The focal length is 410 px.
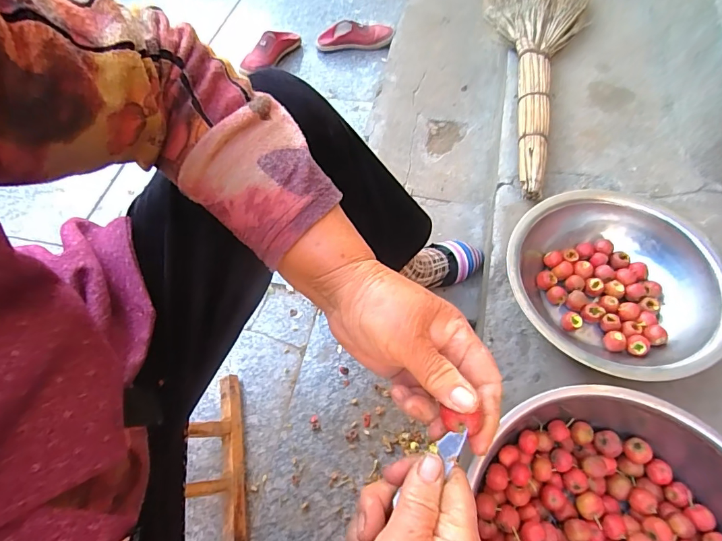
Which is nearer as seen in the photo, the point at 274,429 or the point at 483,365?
the point at 483,365

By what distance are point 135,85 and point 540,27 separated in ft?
3.234

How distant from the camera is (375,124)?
101.7 centimetres

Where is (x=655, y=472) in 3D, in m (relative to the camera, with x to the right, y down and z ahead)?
(0.321, 0.220, 0.438)

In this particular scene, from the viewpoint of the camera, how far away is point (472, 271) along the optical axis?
0.746 m

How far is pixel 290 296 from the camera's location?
85.1 centimetres

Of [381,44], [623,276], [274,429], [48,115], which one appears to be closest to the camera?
[48,115]

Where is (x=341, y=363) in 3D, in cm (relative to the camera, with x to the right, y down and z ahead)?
(-3.6, 17.5, 76.5)

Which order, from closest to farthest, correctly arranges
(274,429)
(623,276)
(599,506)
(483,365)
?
(483,365)
(599,506)
(623,276)
(274,429)

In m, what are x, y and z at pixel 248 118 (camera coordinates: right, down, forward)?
(-0.077, -0.105, 0.281)

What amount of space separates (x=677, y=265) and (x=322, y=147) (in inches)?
20.75

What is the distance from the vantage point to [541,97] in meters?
0.772

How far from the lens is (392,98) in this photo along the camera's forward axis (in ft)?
3.461

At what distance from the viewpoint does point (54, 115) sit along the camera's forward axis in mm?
210

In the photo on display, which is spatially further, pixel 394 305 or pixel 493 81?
pixel 493 81

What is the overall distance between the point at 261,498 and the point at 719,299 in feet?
2.366

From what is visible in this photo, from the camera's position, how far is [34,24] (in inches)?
7.43

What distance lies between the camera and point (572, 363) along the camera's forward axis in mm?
533

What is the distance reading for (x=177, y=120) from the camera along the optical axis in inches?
10.82

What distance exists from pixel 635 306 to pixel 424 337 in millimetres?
464

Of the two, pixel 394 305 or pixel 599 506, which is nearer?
pixel 394 305

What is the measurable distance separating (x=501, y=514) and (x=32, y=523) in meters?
0.406

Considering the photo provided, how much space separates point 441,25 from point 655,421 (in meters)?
1.246
